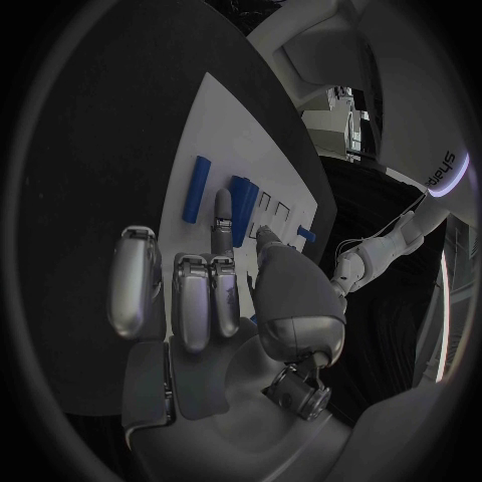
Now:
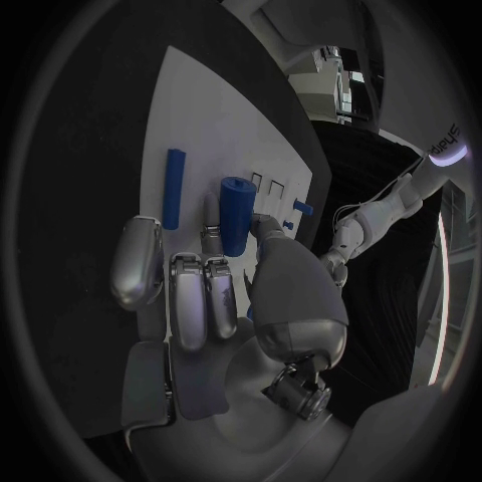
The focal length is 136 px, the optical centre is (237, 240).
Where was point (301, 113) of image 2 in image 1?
[311, 148]
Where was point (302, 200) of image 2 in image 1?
[306, 227]
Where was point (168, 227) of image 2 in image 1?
[187, 220]
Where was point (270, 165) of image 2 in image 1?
[279, 189]
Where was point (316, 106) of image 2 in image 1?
[327, 143]
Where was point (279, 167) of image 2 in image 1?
[287, 192]
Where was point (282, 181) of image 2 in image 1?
[288, 205]
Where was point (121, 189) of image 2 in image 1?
[152, 177]
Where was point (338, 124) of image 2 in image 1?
[347, 161]
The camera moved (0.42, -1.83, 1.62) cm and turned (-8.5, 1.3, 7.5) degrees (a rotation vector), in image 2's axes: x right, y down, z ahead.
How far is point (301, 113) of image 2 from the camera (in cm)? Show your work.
Same point in image 1: (311, 148)
Lens distortion: too large to triangulate
Estimated depth ≈ 20.4 cm
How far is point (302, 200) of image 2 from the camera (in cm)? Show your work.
Same point in image 1: (306, 227)
Lens distortion: too large to triangulate
Estimated depth ≈ 32.0 cm
